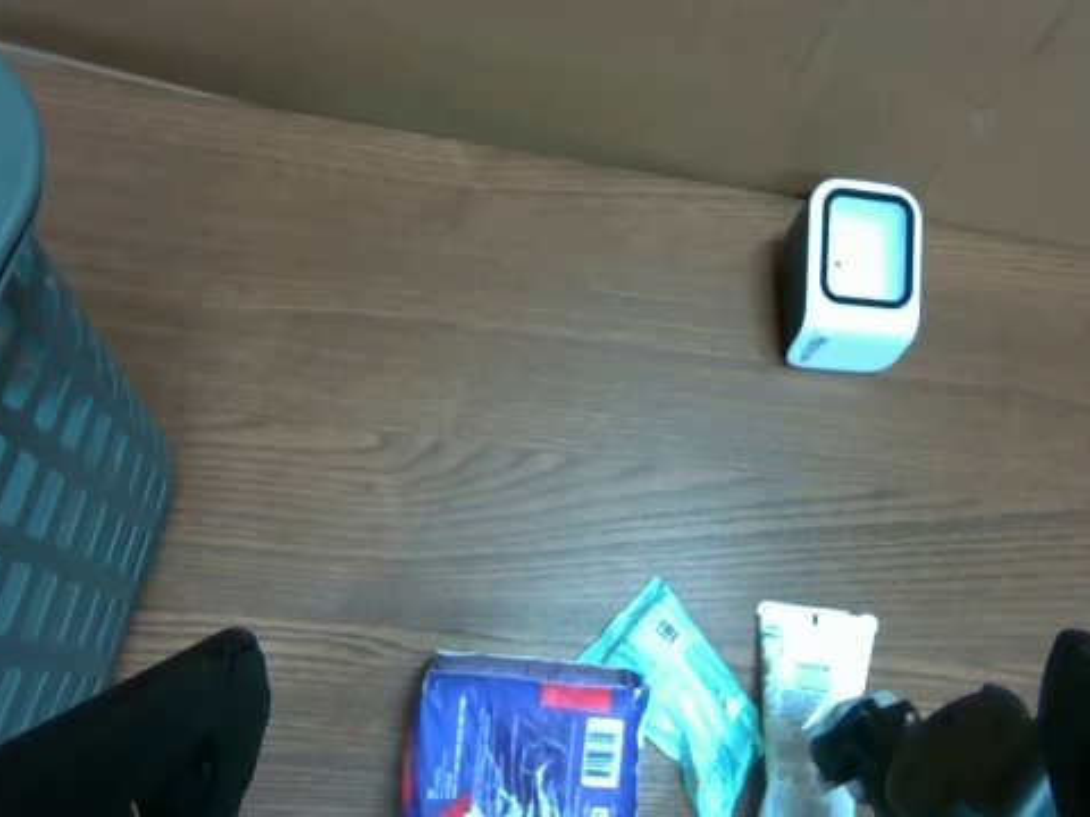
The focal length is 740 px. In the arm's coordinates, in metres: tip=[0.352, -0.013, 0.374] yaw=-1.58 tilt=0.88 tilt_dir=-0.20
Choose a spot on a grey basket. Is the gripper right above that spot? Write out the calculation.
Grey basket: at (39, 450)
Going straight down, the gripper lands at: (500, 713)
Offset right in the image: about -0.192 m
Offset up in the image: about 0.090 m
Image right, in the arm's axes = (cos(yaw), sin(yaw)) = (cos(-1.58), sin(-1.58)) = (-0.009, -1.000)
Image up, in the arm's axes = (-sin(yaw), cos(yaw)) = (1.000, -0.009)
Move = offset right * image right + offset up * image up = -0.192 * (-0.009, -1.000) + 0.090 * (1.000, -0.009) = (0.092, 0.191) m
Goal = tip + move = (0.352, -0.013) + (0.092, 0.191) = (0.444, 0.178) m
Length of the move = sqrt(0.092^2 + 0.191^2) = 0.212 m
Lined up (within 0.02 m)? 0.212 >= 0.02, so no
